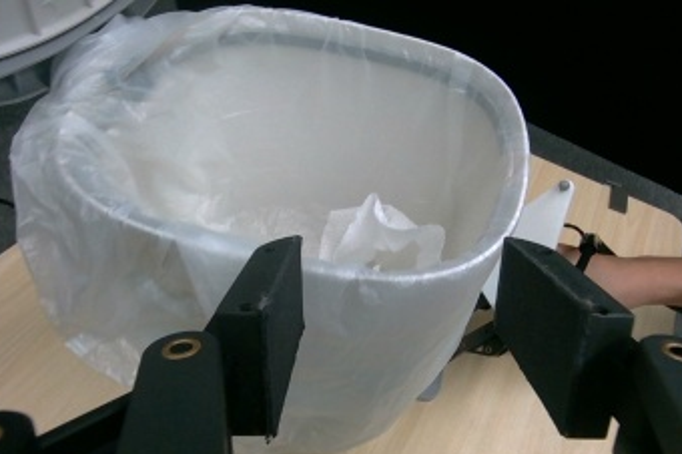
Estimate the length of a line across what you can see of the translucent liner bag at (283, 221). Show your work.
True span ≈ 20.6 cm
Edges: (36, 102), (469, 312)
Apparent span = √((469 - 36)² + (312 - 102)²) = 481 px
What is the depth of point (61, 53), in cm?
18.7
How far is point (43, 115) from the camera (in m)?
0.184
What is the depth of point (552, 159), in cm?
154.3
